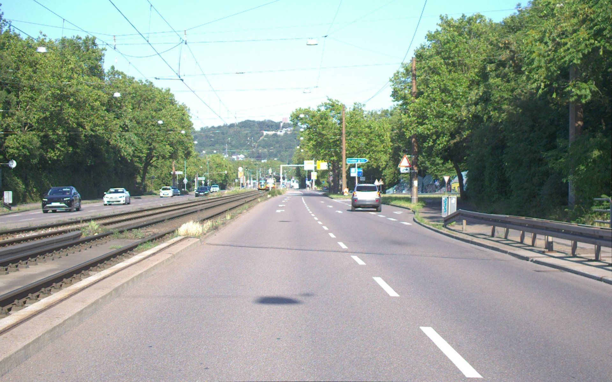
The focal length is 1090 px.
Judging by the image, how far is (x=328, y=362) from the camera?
29.9 ft

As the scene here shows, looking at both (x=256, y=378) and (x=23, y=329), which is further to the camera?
(x=23, y=329)

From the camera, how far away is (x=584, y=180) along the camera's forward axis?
34723 millimetres

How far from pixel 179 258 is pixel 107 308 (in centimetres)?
768

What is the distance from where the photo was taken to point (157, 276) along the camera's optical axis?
54.7 ft

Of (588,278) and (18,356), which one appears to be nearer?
(18,356)

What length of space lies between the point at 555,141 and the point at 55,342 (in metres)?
33.7

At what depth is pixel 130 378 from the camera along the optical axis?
8.29 metres

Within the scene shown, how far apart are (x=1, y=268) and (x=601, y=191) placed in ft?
72.8

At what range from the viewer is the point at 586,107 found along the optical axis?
120 ft

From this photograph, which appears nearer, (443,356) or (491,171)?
(443,356)

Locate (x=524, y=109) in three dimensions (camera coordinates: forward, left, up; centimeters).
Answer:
(4336, -876, 306)

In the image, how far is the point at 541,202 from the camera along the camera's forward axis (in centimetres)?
4209

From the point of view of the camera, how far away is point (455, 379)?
8462 mm

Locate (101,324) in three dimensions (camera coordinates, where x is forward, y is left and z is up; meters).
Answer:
(11.19, 2.07, -1.40)

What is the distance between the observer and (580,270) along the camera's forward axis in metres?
19.0

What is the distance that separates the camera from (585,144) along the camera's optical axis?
118 feet

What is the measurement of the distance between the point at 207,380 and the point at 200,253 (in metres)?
14.4

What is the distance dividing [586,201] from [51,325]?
1090 inches

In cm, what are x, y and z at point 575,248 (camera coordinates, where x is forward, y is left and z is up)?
(2526, -627, -142)

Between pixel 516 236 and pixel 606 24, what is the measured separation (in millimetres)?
6064

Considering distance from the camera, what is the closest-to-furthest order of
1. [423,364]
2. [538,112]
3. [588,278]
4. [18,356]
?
[18,356] → [423,364] → [588,278] → [538,112]

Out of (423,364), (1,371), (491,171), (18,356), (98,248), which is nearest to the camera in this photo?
(1,371)
